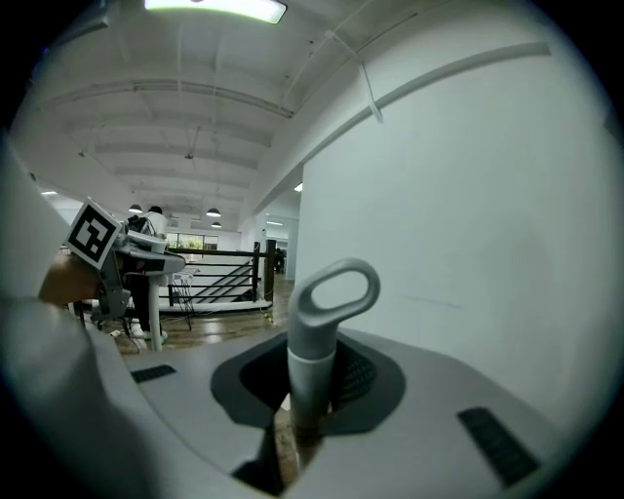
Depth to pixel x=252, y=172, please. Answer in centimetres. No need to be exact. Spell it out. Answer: Four hundred twenty-one centimetres.
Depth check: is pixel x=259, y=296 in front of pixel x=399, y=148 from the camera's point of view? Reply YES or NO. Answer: NO.
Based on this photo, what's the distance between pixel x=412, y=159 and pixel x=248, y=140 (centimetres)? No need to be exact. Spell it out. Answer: Three hundred thirty-nine centimetres.
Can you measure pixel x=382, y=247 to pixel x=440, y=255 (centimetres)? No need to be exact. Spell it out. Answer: Thirty centimetres.
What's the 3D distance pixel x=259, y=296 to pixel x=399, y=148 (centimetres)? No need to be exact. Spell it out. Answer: Three hundred fourteen centimetres.
